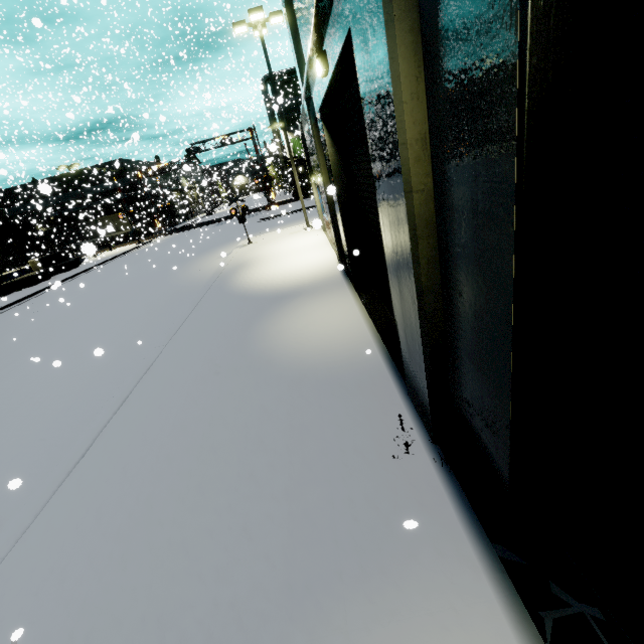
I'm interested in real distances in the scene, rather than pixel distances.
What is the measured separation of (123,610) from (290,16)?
11553 millimetres

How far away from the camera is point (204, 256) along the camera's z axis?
21.3 meters

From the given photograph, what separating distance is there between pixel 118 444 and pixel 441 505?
470 centimetres

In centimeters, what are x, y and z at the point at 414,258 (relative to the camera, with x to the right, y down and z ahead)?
(78, -54, 271)

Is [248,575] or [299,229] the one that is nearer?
[248,575]

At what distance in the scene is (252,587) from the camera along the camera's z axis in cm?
276

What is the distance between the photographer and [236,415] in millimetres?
4934

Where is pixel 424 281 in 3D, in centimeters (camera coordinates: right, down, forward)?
(88, -35, 277)

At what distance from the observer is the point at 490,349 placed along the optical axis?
2.19 meters

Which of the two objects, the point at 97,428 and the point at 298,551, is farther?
the point at 97,428

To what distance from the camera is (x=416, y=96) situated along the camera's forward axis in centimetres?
221

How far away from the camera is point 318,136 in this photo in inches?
364

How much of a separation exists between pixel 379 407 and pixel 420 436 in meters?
0.71

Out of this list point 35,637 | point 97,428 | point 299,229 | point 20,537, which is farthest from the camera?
point 299,229

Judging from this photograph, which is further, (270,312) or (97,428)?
(270,312)

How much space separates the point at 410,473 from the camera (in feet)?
11.1

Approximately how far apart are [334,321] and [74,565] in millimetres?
5356

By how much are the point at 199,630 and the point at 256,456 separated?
171cm

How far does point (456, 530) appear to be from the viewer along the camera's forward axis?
2793 millimetres

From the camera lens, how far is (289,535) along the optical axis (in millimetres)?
3080

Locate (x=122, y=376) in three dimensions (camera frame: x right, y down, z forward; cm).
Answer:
(-480, 132, 775)

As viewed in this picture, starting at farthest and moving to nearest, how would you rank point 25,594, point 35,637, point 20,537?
1. point 20,537
2. point 25,594
3. point 35,637

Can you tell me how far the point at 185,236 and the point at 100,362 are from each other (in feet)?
103
